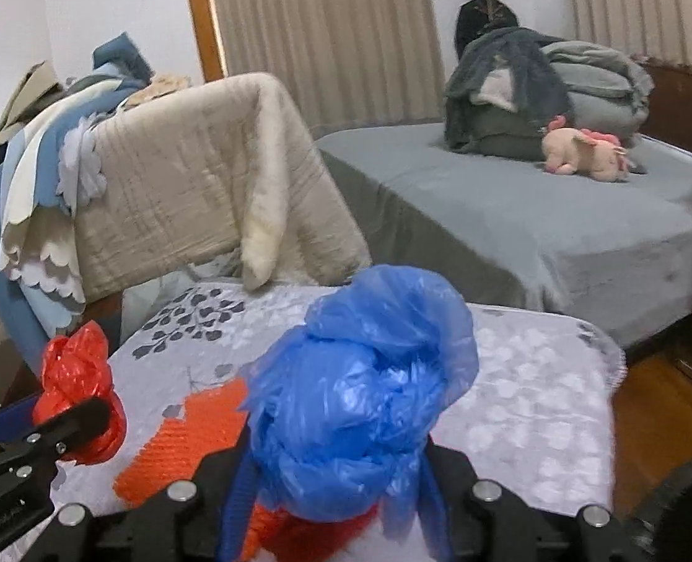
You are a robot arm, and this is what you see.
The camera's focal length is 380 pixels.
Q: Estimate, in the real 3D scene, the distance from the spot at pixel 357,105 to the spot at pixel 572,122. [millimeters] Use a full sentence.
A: The estimated distance from the spot at pixel 572,122 to the spot at pixel 357,105 is 1638 millimetres.
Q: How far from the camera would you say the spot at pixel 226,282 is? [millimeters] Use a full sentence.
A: Seen from the camera, the spot at pixel 226,282 lies at a depth of 562 millimetres.
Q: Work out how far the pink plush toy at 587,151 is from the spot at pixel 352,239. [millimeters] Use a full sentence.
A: The distance of the pink plush toy at 587,151 from the spot at pixel 352,239 is about 847 millimetres.
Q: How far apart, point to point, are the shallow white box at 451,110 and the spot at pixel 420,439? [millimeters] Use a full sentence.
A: I can't find the shallow white box in this picture.
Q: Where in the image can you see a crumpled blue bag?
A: 357,393
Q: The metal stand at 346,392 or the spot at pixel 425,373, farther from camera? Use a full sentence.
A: I'd need a view that shows the metal stand, and this one doesn't.
